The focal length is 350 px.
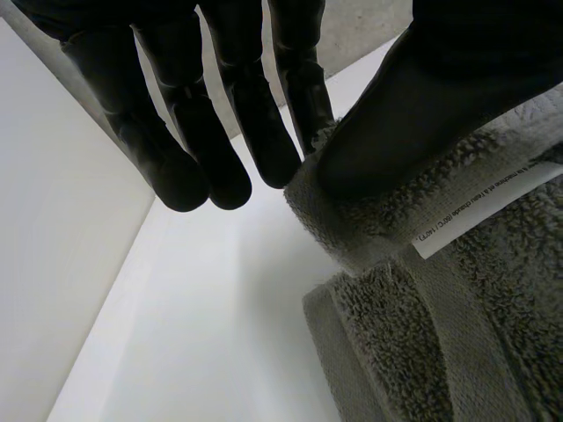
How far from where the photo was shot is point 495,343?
113 mm

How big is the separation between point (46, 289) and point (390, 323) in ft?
0.977

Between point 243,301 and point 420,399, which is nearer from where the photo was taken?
point 420,399

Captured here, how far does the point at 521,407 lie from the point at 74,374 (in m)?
0.300

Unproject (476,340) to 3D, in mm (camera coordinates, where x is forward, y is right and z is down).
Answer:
(116, 66, 43)

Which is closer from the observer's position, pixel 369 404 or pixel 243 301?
pixel 369 404

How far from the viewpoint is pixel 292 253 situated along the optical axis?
219 mm

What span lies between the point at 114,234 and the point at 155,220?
0.052 m

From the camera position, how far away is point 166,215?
0.433 meters

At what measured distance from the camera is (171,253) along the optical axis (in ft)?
1.091

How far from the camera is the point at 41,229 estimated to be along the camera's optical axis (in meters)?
0.327

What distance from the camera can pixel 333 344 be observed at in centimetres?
15.0

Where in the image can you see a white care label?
[488, 207]

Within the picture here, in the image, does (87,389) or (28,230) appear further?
(28,230)

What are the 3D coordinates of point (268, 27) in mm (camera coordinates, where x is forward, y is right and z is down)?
(483, -19, -262)

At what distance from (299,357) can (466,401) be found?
0.071 m

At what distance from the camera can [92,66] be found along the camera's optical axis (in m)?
0.099

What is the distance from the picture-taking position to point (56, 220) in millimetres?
349
